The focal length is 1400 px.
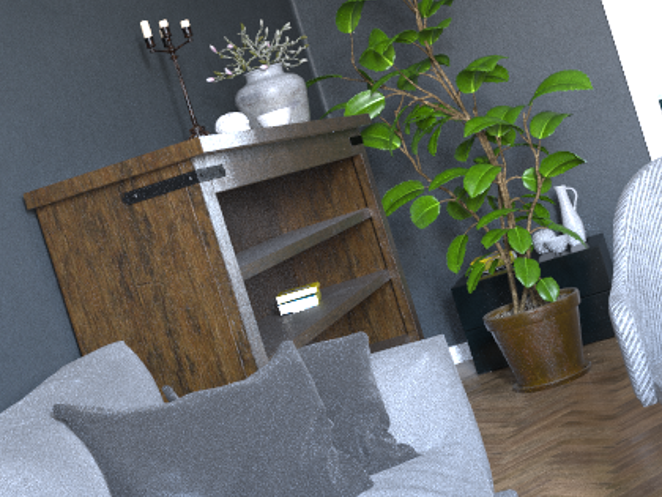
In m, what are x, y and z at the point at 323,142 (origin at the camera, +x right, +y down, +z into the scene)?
(-0.02, -0.34, 4.49)

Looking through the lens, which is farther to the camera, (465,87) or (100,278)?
(465,87)

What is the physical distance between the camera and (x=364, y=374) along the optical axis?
2.84 m

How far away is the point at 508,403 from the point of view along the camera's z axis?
5.15 meters

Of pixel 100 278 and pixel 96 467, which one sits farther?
pixel 100 278

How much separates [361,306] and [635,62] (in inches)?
74.2

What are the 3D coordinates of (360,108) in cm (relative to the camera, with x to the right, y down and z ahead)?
(11, -53, 530)

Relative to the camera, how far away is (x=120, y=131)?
13.3 ft

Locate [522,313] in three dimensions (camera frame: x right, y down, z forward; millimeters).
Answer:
(702, 236, 5103)

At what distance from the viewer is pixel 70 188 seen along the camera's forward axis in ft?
10.8

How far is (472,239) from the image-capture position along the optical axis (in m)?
6.37

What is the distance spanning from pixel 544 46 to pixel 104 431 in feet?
13.7

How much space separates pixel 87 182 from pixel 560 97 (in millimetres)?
3364

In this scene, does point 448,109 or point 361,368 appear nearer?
point 361,368

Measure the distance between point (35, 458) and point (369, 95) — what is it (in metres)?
3.19

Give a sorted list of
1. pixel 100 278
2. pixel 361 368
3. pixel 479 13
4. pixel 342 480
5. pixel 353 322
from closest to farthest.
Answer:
pixel 342 480 → pixel 361 368 → pixel 100 278 → pixel 353 322 → pixel 479 13

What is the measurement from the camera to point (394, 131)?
5.50 meters

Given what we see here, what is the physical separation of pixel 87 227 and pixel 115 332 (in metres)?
0.25

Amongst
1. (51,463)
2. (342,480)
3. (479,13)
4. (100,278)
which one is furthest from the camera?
(479,13)

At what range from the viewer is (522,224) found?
6.31 meters

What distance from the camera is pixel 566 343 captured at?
515 centimetres

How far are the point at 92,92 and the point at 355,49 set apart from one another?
103 inches

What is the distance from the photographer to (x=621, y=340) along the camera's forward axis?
2816 mm
